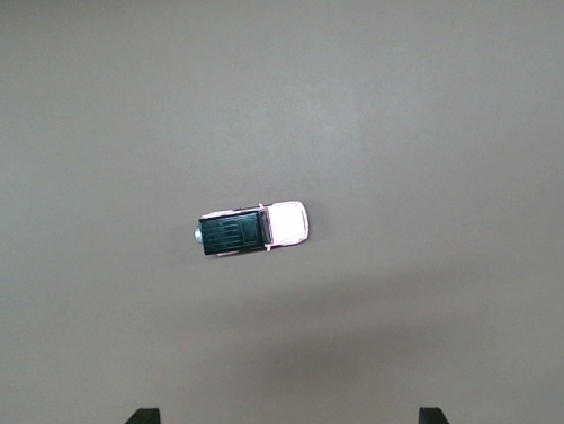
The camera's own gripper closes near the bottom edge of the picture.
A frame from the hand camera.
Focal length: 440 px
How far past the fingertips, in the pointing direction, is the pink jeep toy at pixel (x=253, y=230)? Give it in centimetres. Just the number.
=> 34.3
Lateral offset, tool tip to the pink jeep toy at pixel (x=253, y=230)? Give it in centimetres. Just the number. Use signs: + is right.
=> -6.5
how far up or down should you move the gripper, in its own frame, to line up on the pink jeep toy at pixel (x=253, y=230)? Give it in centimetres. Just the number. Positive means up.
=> 5.7
